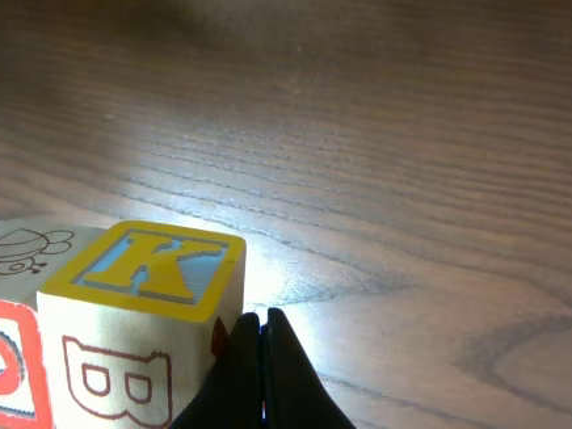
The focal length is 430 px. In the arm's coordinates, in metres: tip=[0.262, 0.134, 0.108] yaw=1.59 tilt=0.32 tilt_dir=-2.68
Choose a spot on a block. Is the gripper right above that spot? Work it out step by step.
Block: pixel (141, 303)
Going straight down, the gripper lands at: (287, 226)
Gap right in the image ≈ -0.017 m
Gap up in the image ≈ 0.018 m, ignoring height (the point only appears below the landing spot because of the viewpoint)
Image right, in the arm's axes = (cos(yaw), sin(yaw)) = (cos(1.59), sin(1.59)) = (-0.019, 1.000)
Image up, in the arm's axes = (-sin(yaw), cos(yaw)) = (-1.000, -0.019)
Move = gap right × image right + gap up × image up = -0.017 × (-0.019, 1.000) + 0.018 × (-1.000, -0.019) = (-0.018, -0.017) m
Target = tip + move = (0.262, 0.134) + (-0.018, -0.017) = (0.244, 0.117) m
Distance to move = √((-0.018)² + (-0.017)²) = 0.025 m
Lined up (within 0.02 m)? 0.025 ≥ 0.02, so no
